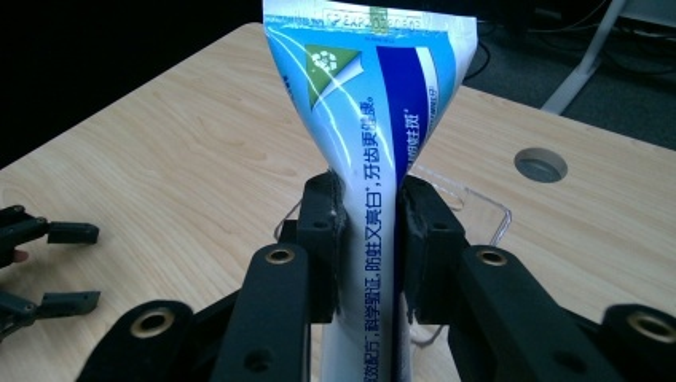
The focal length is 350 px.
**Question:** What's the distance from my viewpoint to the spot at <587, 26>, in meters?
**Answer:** 1.538 meters

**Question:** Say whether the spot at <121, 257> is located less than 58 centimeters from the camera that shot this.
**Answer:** yes

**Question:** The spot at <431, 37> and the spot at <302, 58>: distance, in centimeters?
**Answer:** 3.5 centimeters

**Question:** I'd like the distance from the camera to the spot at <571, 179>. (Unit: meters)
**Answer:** 0.337 meters

